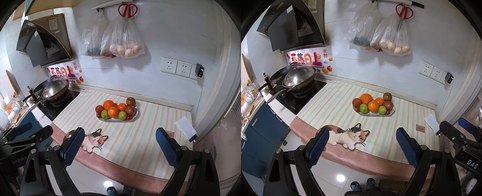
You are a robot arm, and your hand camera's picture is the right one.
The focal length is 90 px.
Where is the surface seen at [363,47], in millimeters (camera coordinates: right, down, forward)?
(10, -330, 495)

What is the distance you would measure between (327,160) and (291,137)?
75.2 cm

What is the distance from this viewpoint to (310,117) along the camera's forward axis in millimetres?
526

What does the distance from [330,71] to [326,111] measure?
1.322 ft

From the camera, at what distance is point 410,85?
1.958 ft

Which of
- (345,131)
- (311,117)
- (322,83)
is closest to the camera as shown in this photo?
(345,131)

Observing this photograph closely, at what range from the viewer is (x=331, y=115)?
55.1 cm

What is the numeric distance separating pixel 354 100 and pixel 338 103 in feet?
0.453

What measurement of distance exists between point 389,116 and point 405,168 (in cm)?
33.1

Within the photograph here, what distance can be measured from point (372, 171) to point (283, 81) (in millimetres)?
857

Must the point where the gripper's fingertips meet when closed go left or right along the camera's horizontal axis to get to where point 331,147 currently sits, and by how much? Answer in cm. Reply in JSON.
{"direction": "left", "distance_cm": 15.5}

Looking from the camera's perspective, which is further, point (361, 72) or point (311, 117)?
point (361, 72)

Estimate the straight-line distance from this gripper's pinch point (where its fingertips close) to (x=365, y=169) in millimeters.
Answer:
353

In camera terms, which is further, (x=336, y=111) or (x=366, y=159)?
(x=336, y=111)

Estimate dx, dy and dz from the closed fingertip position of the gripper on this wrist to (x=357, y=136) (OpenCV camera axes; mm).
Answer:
(-26, 147, 335)

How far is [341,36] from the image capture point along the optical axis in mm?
520

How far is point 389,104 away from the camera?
55.1cm

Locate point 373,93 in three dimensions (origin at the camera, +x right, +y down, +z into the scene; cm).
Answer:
(9.0, -7.2, 72.0)

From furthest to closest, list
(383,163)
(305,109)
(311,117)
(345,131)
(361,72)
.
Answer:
(361,72) > (305,109) > (311,117) > (345,131) > (383,163)

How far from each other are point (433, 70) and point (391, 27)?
0.375 m

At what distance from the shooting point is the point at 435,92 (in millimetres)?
532

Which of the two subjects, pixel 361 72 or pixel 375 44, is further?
pixel 361 72

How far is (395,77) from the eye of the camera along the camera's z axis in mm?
603

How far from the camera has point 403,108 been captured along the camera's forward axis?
24.33 inches

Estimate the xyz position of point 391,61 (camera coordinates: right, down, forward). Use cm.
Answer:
(19.4, -26.3, 53.8)

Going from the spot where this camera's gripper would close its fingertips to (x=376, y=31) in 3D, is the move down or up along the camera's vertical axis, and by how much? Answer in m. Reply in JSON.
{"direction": "up", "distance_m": 0.384}

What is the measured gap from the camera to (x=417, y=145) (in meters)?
0.074
